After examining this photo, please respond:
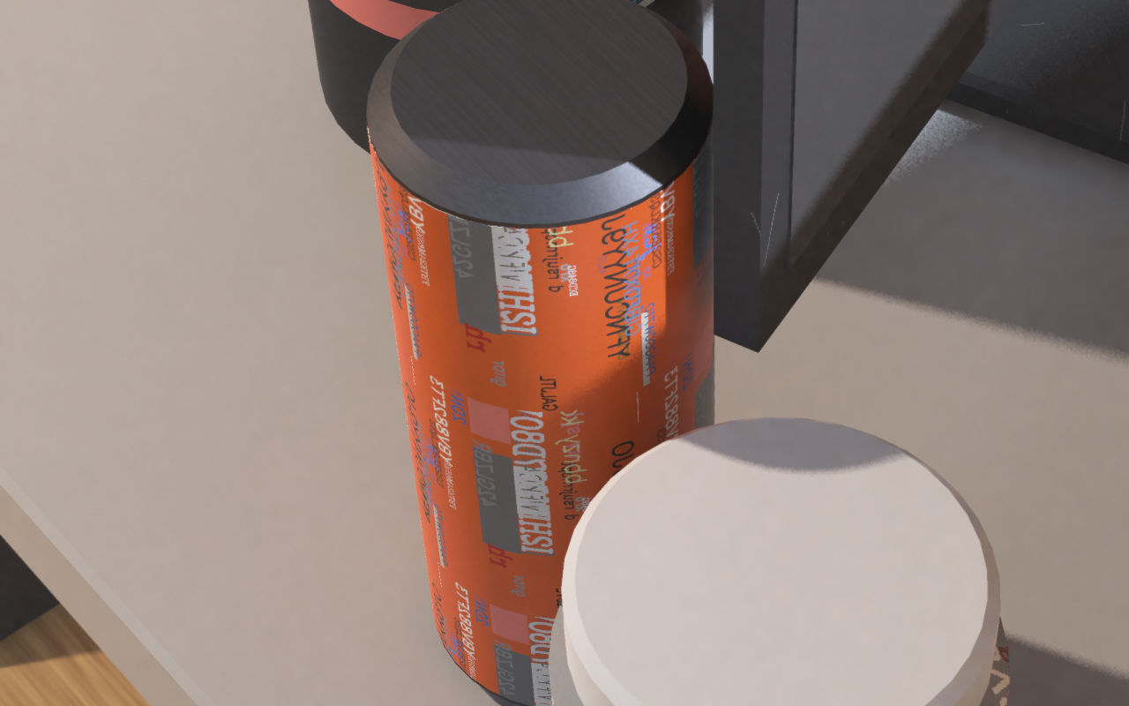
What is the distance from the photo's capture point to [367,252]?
560 millimetres

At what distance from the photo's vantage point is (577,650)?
373 millimetres

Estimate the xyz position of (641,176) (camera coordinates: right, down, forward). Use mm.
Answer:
(11, -26, 384)

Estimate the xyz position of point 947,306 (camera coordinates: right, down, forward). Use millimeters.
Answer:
(79, -10, 543)

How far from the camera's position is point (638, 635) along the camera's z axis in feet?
1.219

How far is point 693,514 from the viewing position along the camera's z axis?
1.266 ft

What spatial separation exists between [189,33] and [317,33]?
49 millimetres

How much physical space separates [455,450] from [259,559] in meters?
0.091

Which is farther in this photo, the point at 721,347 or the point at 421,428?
the point at 721,347

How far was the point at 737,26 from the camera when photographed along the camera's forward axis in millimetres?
361

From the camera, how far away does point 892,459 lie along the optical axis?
0.391 metres

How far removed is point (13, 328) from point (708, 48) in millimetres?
169

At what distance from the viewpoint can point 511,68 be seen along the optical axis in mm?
398

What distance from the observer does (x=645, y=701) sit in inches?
14.34

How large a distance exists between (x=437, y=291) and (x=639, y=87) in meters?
0.044

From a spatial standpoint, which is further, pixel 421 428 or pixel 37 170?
pixel 37 170

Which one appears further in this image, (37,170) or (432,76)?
(37,170)
